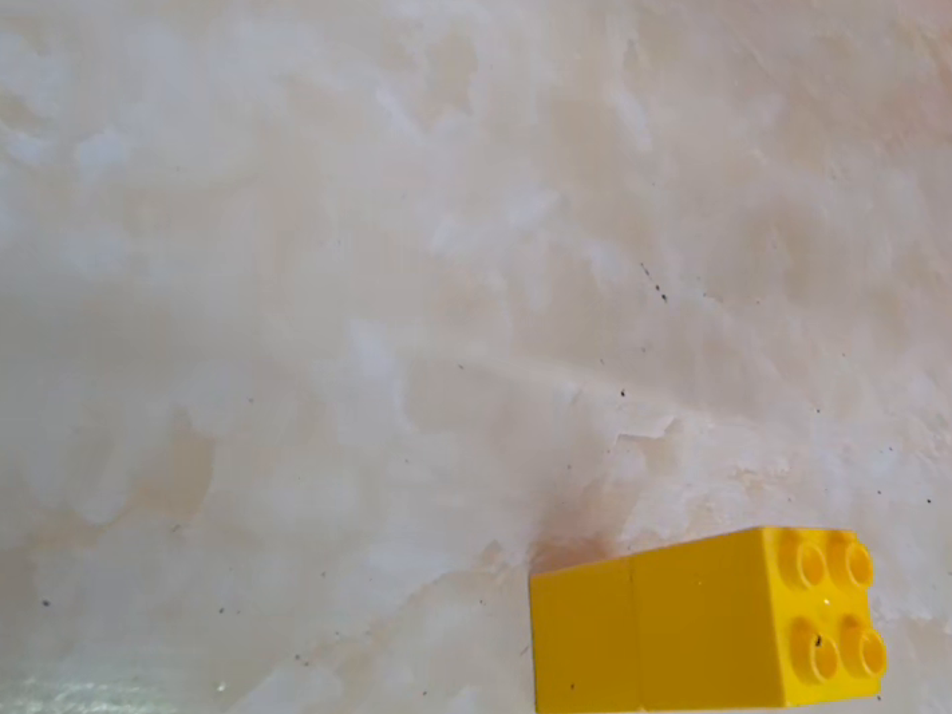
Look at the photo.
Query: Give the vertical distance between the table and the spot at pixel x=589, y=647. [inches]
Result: 0.8 in.
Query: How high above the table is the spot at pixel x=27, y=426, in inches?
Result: 0.0 in.
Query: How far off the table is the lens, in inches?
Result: 7.4 in.
